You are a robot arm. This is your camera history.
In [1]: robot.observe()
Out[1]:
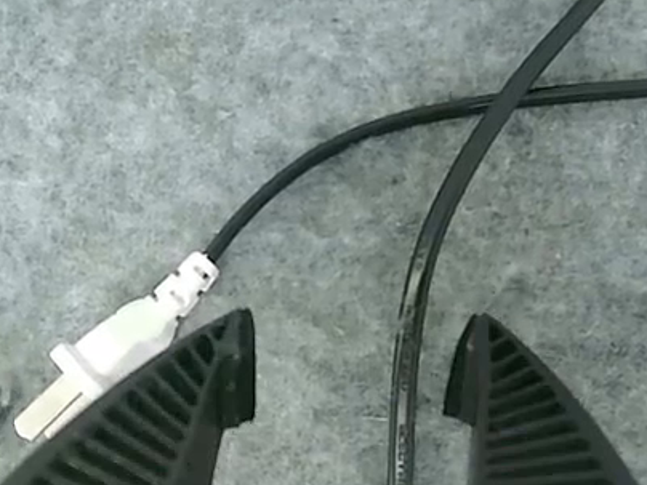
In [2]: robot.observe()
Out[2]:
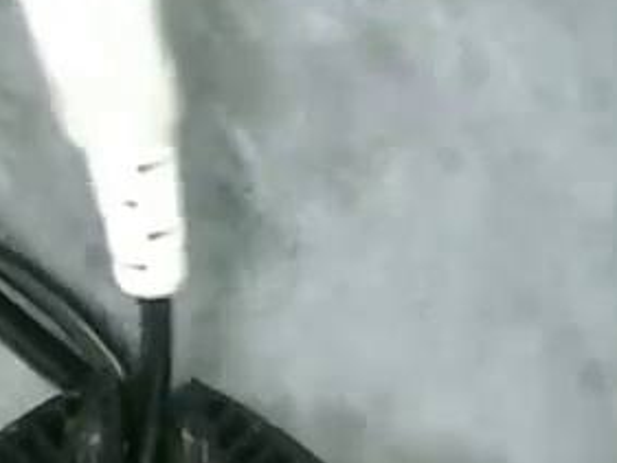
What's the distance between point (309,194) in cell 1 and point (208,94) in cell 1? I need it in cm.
3.5 centimetres.
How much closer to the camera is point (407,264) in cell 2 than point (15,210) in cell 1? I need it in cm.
5.2 centimetres.
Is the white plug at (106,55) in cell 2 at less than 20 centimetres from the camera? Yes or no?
Yes.
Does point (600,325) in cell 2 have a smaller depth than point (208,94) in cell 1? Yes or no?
Yes.
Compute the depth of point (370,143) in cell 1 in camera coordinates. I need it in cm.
16.8 centimetres.
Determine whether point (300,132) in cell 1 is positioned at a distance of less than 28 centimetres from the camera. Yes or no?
Yes.
